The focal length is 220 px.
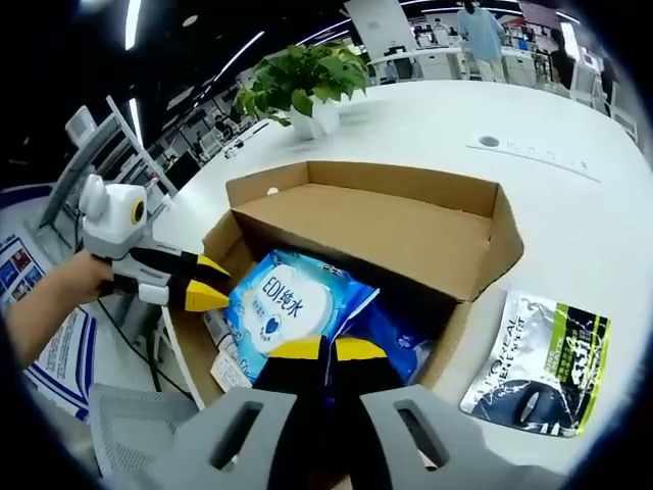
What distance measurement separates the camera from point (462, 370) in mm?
127

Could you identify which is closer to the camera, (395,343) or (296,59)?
(395,343)

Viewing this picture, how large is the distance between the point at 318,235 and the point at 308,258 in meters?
0.021

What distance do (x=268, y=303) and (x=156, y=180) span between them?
7.443 feet

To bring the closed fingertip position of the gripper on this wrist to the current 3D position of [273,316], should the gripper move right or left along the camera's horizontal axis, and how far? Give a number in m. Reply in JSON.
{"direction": "left", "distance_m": 0.052}

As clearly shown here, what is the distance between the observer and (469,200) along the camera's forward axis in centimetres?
19.2

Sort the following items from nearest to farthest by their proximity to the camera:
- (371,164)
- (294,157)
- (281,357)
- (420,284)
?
1. (281,357)
2. (420,284)
3. (371,164)
4. (294,157)

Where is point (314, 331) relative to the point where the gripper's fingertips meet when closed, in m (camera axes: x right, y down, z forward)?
(-0.020, 0.002, 0.002)

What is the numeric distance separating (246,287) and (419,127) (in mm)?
456

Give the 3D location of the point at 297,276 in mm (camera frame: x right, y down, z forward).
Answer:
(-24, 27, 168)

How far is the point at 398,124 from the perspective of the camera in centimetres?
44.2

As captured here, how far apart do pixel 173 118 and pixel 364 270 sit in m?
7.043

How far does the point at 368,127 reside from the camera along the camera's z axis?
493 mm

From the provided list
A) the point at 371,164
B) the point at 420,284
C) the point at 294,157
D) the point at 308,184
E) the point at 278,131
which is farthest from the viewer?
the point at 278,131

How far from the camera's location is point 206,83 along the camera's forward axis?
13.992 ft

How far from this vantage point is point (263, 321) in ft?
0.512

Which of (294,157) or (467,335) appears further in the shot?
(294,157)

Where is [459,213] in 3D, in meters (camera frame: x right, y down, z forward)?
(0.138, -0.029, 0.194)

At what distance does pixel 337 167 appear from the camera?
31.0 centimetres

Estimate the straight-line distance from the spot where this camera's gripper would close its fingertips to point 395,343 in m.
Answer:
0.038

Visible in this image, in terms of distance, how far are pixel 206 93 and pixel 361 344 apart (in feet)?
23.474

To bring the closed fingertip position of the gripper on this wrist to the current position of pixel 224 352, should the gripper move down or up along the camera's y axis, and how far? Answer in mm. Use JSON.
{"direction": "down", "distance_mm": 44}

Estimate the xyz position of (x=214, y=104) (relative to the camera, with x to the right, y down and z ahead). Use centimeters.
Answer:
(-334.6, -405.5, 478.7)

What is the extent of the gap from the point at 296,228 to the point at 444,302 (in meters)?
0.133

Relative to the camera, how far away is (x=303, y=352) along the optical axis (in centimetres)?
8.8

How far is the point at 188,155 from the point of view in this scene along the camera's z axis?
212.9 centimetres

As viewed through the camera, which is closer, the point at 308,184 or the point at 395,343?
the point at 395,343
